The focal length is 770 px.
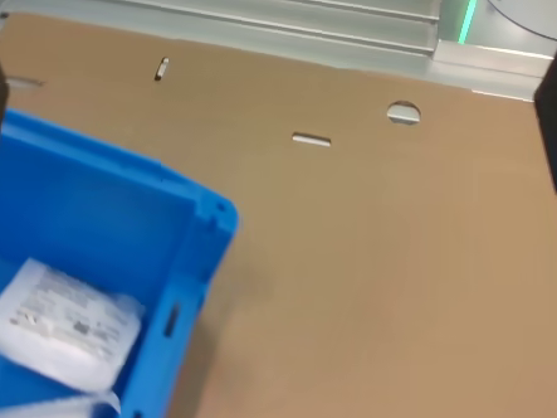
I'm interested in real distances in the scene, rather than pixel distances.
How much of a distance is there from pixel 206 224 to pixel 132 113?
0.699 feet

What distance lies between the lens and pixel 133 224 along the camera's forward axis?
386mm

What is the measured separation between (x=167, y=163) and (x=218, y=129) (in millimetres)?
47

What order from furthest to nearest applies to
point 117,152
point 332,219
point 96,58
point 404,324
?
point 96,58 > point 332,219 > point 404,324 > point 117,152

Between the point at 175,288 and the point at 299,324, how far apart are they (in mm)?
93

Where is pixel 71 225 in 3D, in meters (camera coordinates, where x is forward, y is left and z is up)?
(0.400, 0.108, -0.009)

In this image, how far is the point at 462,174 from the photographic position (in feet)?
1.759

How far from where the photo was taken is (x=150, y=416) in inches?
14.12

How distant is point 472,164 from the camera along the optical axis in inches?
21.34

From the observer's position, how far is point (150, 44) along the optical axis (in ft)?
1.966

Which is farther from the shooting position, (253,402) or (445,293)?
(445,293)

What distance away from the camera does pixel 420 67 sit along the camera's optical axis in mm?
604

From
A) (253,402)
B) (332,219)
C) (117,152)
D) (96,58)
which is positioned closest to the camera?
(117,152)

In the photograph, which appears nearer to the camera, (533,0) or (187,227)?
(187,227)

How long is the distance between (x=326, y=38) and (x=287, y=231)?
0.196m

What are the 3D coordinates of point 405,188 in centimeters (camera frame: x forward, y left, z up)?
(52.5, -8.5, 1.4)

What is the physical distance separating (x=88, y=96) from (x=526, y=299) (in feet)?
1.073

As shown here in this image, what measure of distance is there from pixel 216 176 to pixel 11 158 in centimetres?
17.7

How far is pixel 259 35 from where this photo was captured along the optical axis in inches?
24.30

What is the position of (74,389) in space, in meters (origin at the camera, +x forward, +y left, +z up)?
(0.403, 0.105, -0.093)

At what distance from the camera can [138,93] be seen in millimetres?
564

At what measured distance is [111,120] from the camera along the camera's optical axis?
54.6cm
